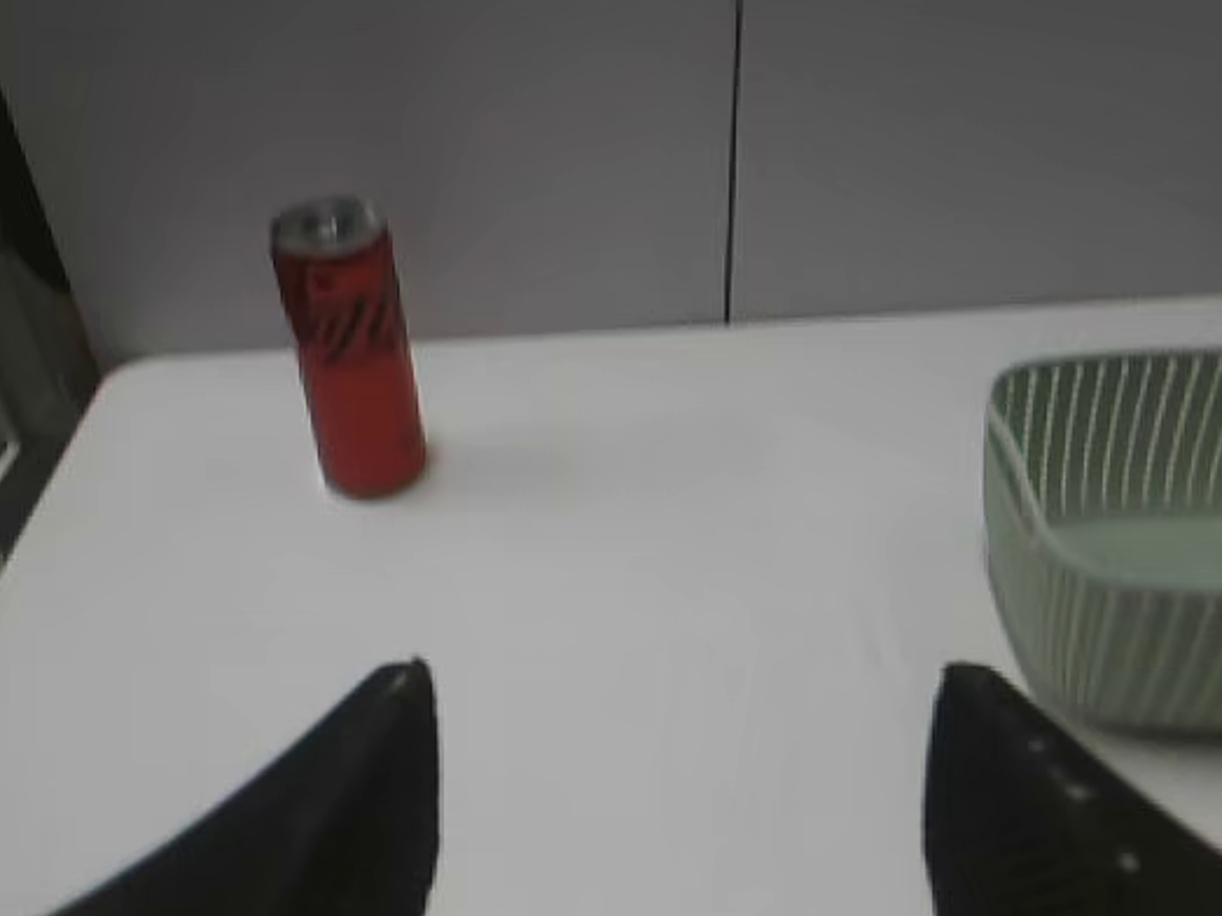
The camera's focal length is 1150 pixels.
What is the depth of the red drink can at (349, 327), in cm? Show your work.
Physical span ≈ 15.1 cm
Edge pixels: (319, 199), (388, 492)
Span in the image = √((388 − 319)² + (492 − 199)²) = 301 px
Depth = focal length × physical span / span in the image = 1150 × 15.1 / 301 = 57.7 cm
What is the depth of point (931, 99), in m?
0.673
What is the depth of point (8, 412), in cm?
128.3
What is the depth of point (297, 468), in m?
0.608
